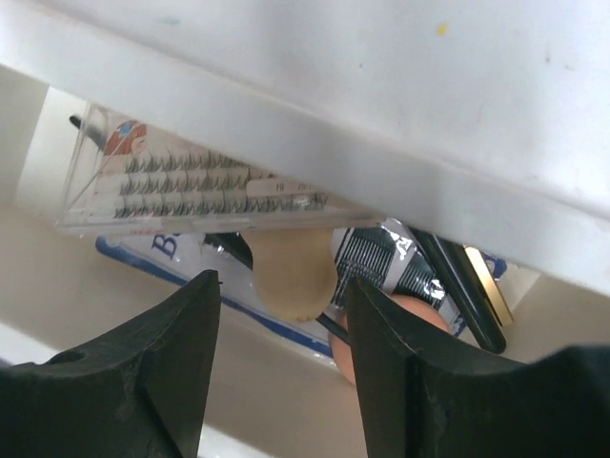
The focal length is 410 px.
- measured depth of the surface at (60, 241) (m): 0.184
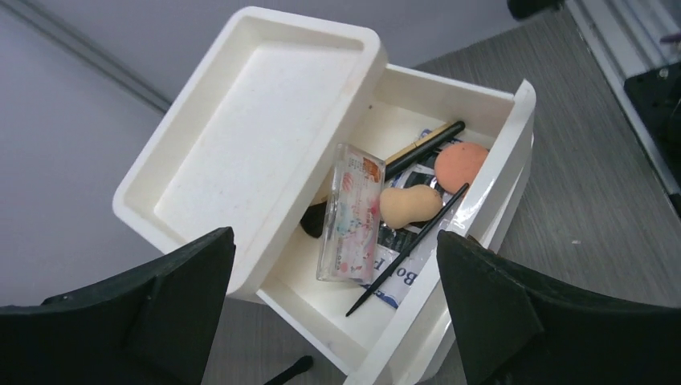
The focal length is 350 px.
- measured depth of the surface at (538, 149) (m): 0.454
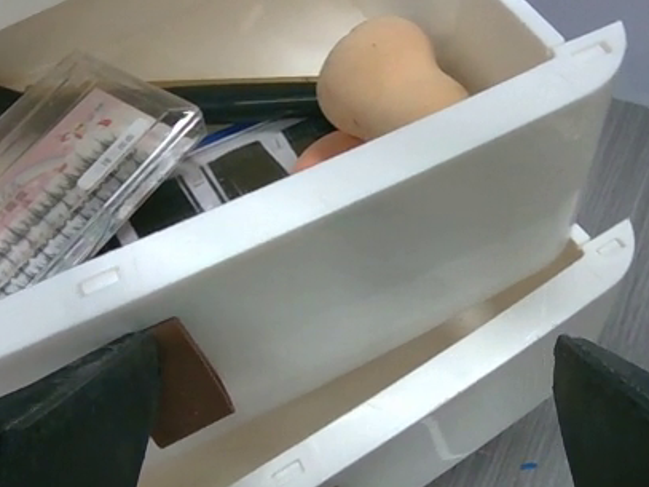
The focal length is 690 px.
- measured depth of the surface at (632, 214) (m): 0.390
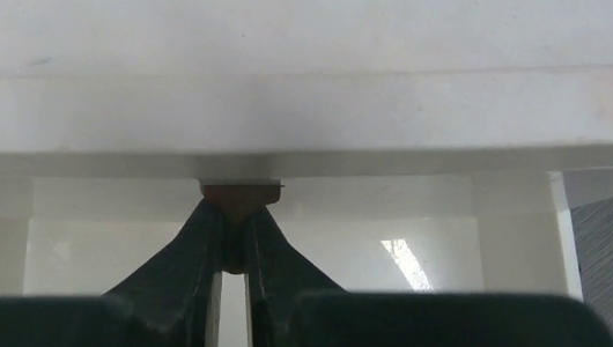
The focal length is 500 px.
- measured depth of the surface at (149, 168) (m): 0.100
